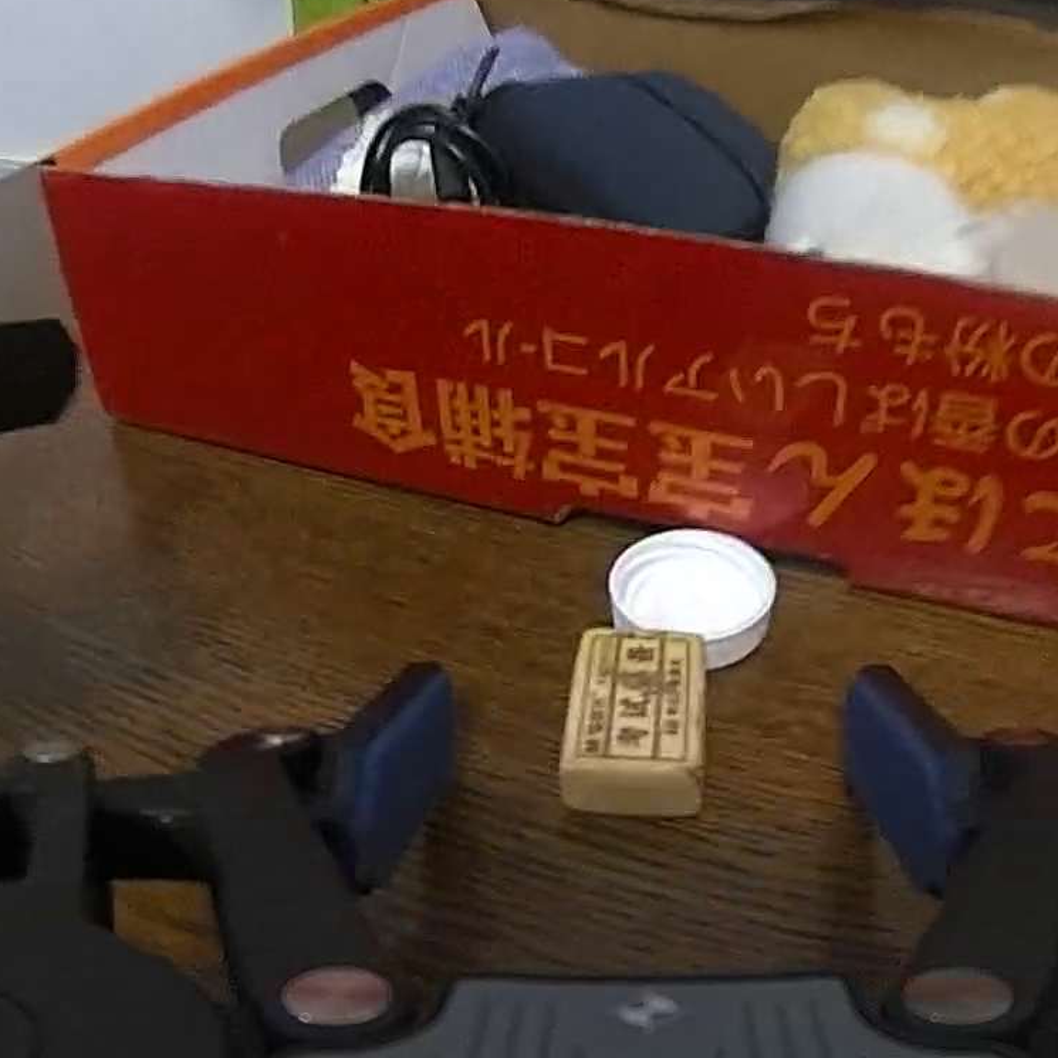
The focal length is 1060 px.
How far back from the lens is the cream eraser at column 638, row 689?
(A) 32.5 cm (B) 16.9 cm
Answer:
(B)
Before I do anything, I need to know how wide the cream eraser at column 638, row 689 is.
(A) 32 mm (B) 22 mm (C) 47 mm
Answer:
(B)
